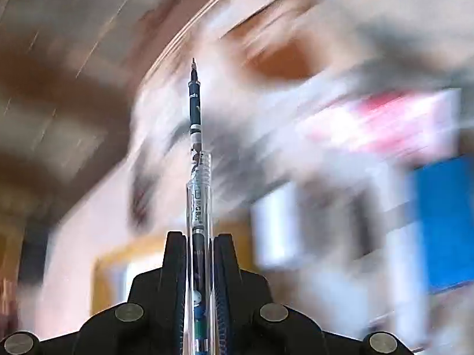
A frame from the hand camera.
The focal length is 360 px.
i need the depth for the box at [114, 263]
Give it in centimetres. 40.4 centimetres
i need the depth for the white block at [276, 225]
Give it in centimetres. 21.3 centimetres
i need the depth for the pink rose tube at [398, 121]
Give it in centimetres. 17.7 centimetres
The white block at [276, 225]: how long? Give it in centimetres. 5.0 centimetres
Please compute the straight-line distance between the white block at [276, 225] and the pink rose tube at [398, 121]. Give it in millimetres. 96 millimetres
